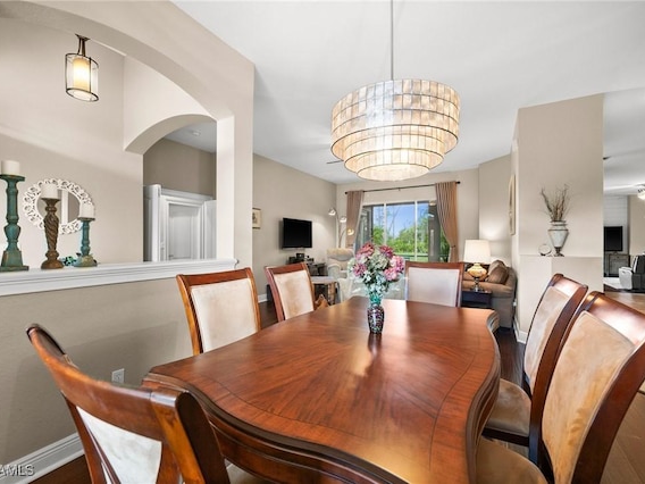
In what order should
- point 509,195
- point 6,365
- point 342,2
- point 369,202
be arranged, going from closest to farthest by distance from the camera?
point 6,365 → point 342,2 → point 509,195 → point 369,202

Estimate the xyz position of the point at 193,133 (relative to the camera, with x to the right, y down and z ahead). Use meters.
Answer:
(-1.98, -1.66, 4.58)

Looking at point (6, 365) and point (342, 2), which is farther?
point (342, 2)

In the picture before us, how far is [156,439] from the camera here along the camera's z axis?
0.42 meters

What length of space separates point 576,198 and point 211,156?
5550 millimetres

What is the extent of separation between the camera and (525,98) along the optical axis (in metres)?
3.59

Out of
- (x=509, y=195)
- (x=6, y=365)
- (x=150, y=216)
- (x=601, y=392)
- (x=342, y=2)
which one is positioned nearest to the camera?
(x=601, y=392)

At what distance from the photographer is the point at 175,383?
969 millimetres

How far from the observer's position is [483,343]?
53.8 inches

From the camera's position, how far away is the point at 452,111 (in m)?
1.83

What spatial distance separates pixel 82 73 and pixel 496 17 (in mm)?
3321

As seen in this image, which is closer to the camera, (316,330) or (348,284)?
(316,330)

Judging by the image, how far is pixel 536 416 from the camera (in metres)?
1.20

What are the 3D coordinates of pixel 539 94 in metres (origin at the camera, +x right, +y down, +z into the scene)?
(2.49, -1.69, 3.49)

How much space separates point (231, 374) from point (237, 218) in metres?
1.84

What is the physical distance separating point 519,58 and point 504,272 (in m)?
2.82

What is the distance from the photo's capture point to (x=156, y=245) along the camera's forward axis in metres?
4.15

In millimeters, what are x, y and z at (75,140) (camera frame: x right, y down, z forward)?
(-2602, -1068, 3133)

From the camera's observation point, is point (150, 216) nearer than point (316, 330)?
No

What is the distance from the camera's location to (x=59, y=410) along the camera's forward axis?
1.63 m

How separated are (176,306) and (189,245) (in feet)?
9.72

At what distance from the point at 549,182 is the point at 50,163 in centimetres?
555

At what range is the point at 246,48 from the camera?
2.66 meters
